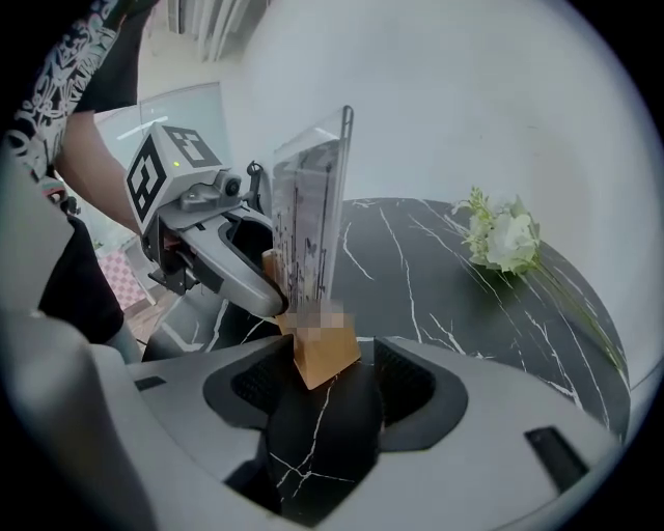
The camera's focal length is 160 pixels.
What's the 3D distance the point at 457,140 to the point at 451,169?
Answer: 9.7 centimeters
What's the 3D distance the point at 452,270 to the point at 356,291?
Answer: 13.3 centimeters
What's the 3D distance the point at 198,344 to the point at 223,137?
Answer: 265.3 centimeters
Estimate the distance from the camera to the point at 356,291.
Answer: 16.8 centimeters
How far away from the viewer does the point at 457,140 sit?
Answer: 33.3 centimeters
